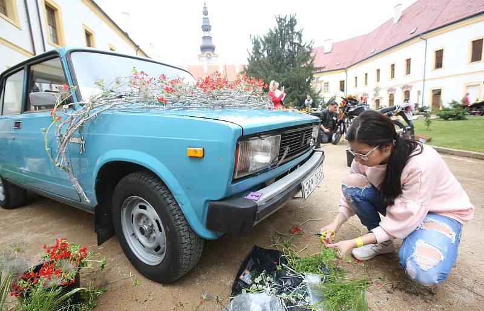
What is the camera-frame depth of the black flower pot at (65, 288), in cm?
151.1
